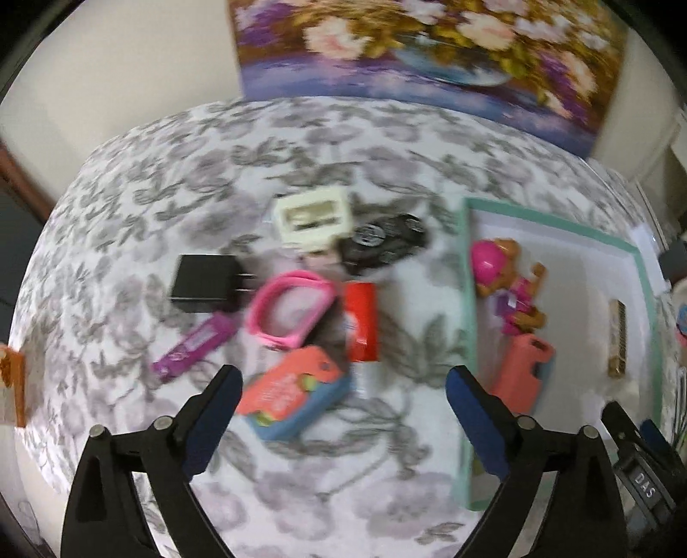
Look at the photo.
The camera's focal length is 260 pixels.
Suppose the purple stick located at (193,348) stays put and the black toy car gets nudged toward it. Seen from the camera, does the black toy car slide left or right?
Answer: Left
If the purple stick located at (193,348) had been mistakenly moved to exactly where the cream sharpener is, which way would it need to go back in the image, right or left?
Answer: Left
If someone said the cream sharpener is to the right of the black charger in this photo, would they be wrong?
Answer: No
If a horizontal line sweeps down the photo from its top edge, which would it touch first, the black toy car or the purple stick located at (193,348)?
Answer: The black toy car
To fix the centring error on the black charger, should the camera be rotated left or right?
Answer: Left
